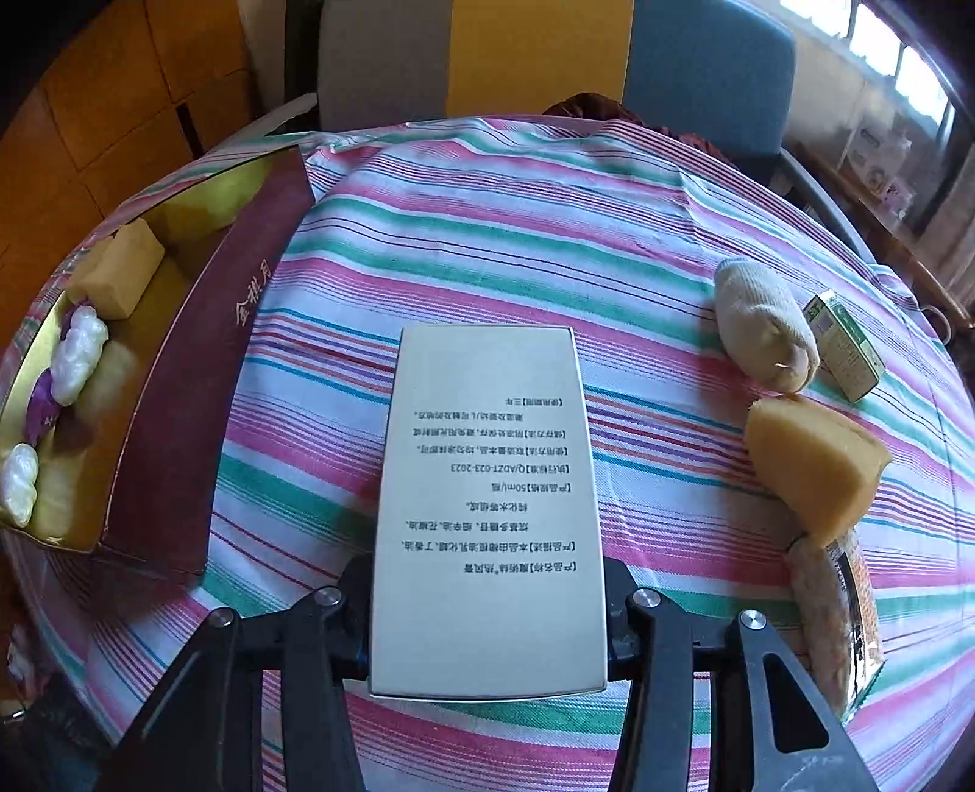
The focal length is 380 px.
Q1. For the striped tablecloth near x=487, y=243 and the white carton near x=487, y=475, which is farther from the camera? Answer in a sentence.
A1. Of the striped tablecloth near x=487, y=243 and the white carton near x=487, y=475, the one sitting further away is the striped tablecloth.

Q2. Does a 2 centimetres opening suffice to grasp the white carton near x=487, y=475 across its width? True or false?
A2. False

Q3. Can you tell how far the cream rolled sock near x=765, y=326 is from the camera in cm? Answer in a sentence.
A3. The distance between the camera and the cream rolled sock near x=765, y=326 comes out to 13.2 centimetres.

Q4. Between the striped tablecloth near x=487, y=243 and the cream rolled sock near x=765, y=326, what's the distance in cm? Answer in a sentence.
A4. A string stretched from the striped tablecloth near x=487, y=243 to the cream rolled sock near x=765, y=326 would measure 15.6 centimetres.

